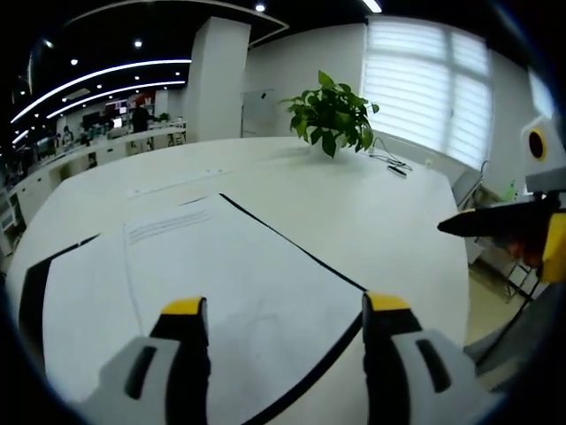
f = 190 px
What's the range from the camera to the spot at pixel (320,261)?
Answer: I'd say 21.6 cm.
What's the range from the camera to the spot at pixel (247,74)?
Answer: I'd say 319.0 cm.
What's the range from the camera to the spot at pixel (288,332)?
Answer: I'd say 12.3 cm.
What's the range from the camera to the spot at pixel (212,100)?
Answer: I'd say 217.2 cm.
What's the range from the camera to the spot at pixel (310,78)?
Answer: I'd say 229.0 cm.
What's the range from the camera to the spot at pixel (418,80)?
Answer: I'd say 130.2 cm.
